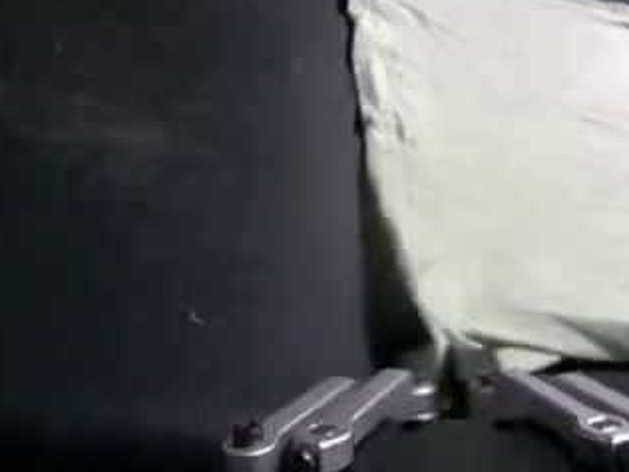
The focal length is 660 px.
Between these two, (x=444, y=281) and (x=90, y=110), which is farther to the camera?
(x=90, y=110)

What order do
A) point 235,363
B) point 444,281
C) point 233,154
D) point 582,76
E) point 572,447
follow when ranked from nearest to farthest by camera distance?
1. point 572,447
2. point 235,363
3. point 444,281
4. point 233,154
5. point 582,76

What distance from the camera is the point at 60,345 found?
0.210m

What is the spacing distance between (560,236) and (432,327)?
0.284ft

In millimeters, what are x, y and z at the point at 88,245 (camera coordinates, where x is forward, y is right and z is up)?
(244, -77, -3)

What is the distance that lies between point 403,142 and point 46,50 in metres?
0.182

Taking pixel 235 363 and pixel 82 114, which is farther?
pixel 82 114

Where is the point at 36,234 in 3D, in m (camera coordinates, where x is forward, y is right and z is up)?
(0.244, -0.094, 0.001)

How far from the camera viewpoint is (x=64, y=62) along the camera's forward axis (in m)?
0.338

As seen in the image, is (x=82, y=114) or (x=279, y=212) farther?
(x=82, y=114)

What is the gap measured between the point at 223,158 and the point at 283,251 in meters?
0.064

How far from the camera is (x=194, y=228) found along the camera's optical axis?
0.852 feet

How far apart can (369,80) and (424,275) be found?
0.150 meters

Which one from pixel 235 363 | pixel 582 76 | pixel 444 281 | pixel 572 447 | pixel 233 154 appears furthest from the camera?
pixel 582 76

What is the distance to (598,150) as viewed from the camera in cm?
36.2

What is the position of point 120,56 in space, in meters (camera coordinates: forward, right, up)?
(0.354, -0.099, 0.093)

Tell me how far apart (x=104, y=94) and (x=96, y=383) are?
6.54 inches

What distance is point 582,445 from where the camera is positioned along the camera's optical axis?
0.156m

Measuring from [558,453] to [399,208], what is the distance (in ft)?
0.469

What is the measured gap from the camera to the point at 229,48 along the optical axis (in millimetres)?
383

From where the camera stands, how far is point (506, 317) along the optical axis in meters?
0.253

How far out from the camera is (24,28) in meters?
0.357

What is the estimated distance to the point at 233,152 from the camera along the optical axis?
0.996ft
